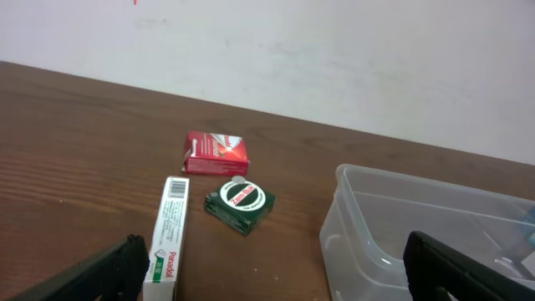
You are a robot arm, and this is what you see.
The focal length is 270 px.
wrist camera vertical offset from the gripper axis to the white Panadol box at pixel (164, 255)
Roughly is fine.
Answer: 0.10 m down
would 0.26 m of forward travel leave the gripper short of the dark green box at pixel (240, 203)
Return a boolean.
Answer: False
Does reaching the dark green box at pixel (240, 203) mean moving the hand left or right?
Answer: Left
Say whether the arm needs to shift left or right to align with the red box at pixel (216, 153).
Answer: Left
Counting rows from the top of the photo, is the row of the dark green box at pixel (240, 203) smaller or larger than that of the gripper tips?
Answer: Smaller
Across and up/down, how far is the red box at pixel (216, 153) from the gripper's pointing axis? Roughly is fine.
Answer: 0.08 m left, 0.10 m down
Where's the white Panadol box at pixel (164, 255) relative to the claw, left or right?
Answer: Left
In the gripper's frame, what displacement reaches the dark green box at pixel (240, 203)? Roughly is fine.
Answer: 0.03 m left, 0.12 m down, 0.19 m forward
